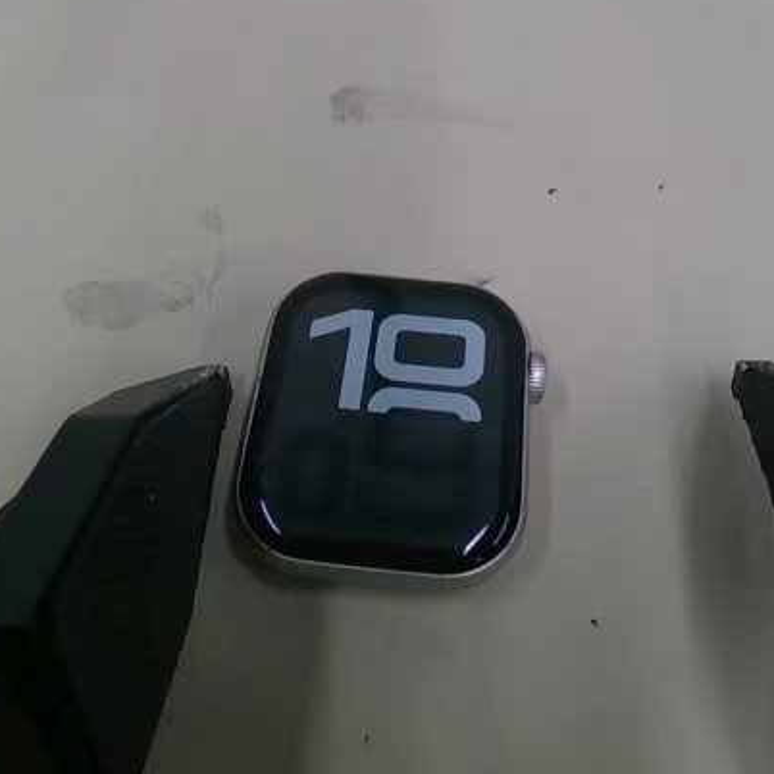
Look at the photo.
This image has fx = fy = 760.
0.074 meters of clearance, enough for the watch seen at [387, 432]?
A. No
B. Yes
B. Yes
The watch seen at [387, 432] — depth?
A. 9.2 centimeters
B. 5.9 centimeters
A. 9.2 centimeters
